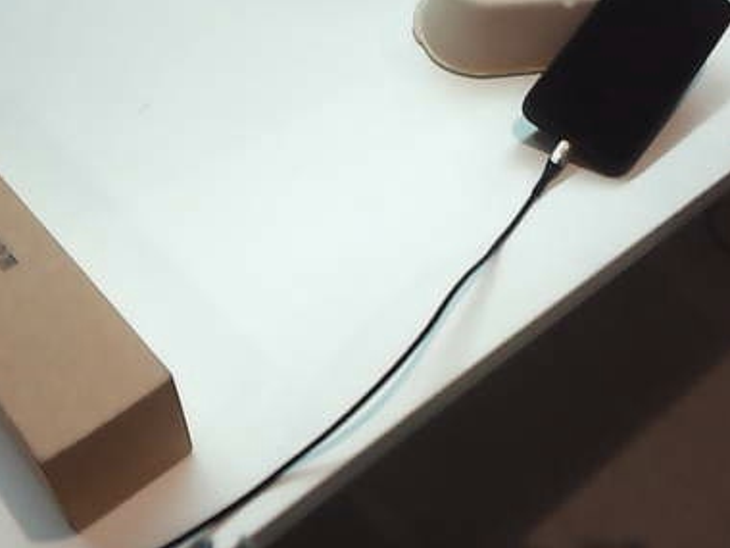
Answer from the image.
[request] What's the depth of the point at (x=713, y=158) in this frame?
[reply] 58.3 cm
[request] Let me know the depth of the point at (x=394, y=122).
[reply] 59.5 cm
[request] how far away is the point at (x=456, y=443) from the camera in this shot
[reply] 126.3 cm
[request] What distance separates the point at (x=273, y=377) from the camera?
[reply] 46.1 cm
[request] Find the depth of the point at (x=335, y=291).
[reply] 50.0 cm
[request] Tell me the distance from the viewpoint to the point at (x=385, y=452).
[reply] 45.4 cm
[request] how far the point at (x=713, y=158) from the point at (x=456, y=443)
[reply] 75.5 cm
